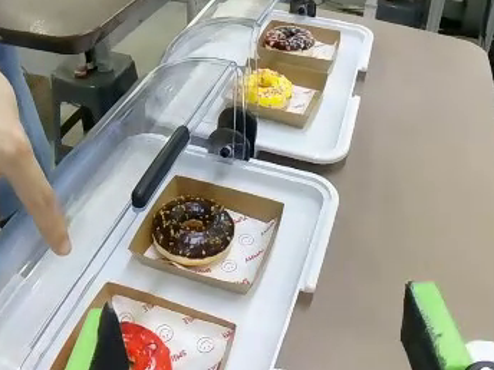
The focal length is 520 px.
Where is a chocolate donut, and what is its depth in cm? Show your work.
Position in the image: (193, 228)
Edges: (152, 231), (233, 231)
Apparent size = 233 - 152 = 81 px
Physical size ~ 8.9 cm
Depth = focal length * physical size / apparent size = 520 * 8.9 / 81 = 57.1 cm
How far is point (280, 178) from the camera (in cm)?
65.5
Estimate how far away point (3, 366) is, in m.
0.313
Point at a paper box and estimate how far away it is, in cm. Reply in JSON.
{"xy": [256, 214], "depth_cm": 61.8}
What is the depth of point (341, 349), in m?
0.494
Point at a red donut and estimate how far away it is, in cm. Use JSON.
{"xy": [148, 353], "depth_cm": 44.7}
